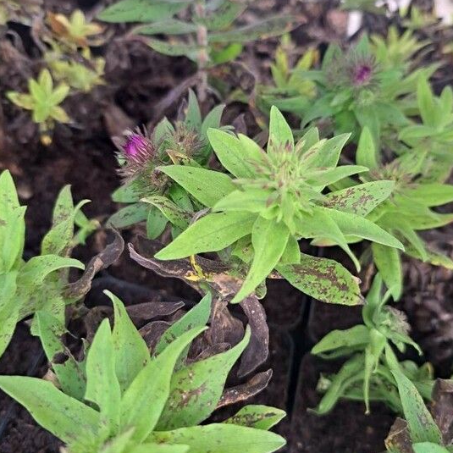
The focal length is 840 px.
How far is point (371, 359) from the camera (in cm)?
37.4
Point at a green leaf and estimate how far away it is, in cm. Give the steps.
Location: (218, 445)
Edges: (155, 440), (284, 440)
Size in the image = 284 - 155 = 129 px
True size: about 4.7 cm
Depth = focal length * true size / size in the image = 840 * 4.7 / 129 = 30.6 cm
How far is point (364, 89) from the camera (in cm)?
40.9
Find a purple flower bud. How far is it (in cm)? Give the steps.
Location: (138, 148)
Edges: (125, 142), (152, 156)
Size in the image = sqrt((152 - 125)^2 + (156 - 142)^2) = 30 px
True size: about 1.2 cm
Depth = focal length * true size / size in the image = 840 * 1.2 / 30 = 33.6 cm
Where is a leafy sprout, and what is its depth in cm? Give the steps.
Location: (273, 205)
Edges: (159, 169), (384, 198)
Size in the image = sqrt((384 - 159)^2 + (198 - 169)^2) = 227 px
True size: about 8.7 cm
Depth = focal length * true size / size in the image = 840 * 8.7 / 227 = 32.2 cm
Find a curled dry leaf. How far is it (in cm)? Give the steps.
Location: (96, 267)
Edges: (69, 298), (121, 237)
Size in the image = sqrt((121 - 69)^2 + (298 - 237)^2) = 80 px
True size: about 3.5 cm
Depth = focal length * true size / size in the image = 840 * 3.5 / 80 = 36.8 cm
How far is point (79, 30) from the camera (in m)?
0.489
